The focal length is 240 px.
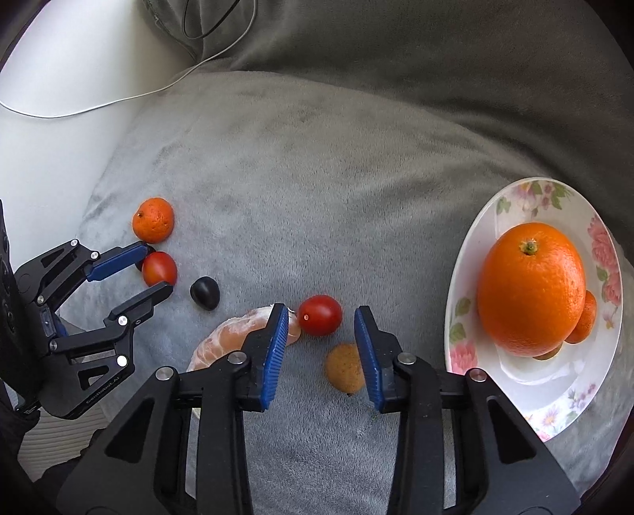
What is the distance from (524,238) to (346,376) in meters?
0.107

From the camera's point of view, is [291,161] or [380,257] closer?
[380,257]

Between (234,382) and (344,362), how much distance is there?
0.066m

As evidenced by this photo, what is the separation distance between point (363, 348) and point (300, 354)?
58 millimetres

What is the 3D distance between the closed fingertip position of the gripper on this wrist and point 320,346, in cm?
2.6

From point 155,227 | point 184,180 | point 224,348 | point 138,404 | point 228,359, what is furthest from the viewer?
point 184,180

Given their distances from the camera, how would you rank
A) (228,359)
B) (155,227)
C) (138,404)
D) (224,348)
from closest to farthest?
(138,404), (228,359), (224,348), (155,227)

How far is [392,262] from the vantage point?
0.476 feet

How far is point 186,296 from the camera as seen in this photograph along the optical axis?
0.169m

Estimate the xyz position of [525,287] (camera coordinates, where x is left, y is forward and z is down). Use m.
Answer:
(-0.082, 0.070, 0.015)

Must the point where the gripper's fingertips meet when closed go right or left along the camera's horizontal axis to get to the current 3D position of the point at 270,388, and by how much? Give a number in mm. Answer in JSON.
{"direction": "left", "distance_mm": 18}

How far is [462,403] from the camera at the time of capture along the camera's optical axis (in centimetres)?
6.1

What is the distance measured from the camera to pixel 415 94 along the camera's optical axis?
18.1cm

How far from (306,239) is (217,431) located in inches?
4.98

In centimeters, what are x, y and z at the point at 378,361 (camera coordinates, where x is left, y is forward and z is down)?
(-2.2, 8.1, 4.1)

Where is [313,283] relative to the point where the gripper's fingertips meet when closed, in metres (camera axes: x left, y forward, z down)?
(0.004, 0.023, -0.016)

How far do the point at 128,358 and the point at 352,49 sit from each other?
11.73 inches

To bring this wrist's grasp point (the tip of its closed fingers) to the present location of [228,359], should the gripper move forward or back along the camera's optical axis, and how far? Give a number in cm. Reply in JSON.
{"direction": "back", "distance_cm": 5.2}

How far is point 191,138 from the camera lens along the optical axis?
0.206 m

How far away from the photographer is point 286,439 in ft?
0.417

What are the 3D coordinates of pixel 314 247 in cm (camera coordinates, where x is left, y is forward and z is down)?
(0.2, 15.7, -0.2)

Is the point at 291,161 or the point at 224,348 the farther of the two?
the point at 291,161

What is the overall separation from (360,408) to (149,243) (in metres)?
0.209

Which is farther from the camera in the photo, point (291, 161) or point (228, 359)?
point (291, 161)

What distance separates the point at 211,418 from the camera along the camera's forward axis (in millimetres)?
49

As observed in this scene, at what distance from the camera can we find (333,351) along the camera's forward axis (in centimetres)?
12.6

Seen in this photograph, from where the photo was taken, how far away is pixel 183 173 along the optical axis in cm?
19.8
